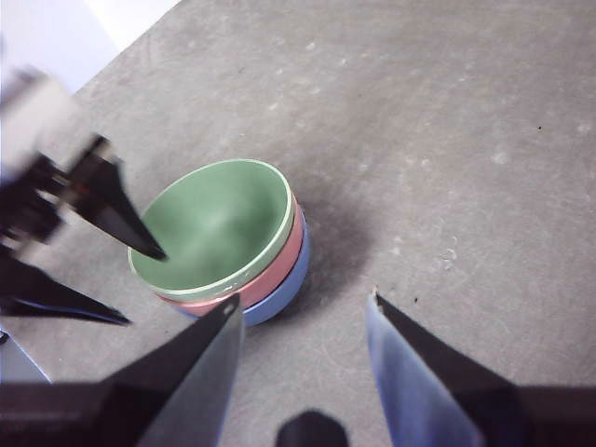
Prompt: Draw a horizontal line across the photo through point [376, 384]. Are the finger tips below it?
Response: No.

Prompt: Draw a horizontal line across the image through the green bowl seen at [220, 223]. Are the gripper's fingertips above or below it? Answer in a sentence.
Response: The gripper's fingertips appear below the green bowl seen at [220, 223] in the image.

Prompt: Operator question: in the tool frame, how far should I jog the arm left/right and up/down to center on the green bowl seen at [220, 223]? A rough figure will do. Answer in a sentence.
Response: To line the gripper up with the green bowl seen at [220, 223] in its own frame, it should move 9 centimetres left and 9 centimetres down.

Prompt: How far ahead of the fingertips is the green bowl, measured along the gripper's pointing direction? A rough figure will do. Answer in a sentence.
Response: The axial distance from the jaws to the green bowl is 29 centimetres.

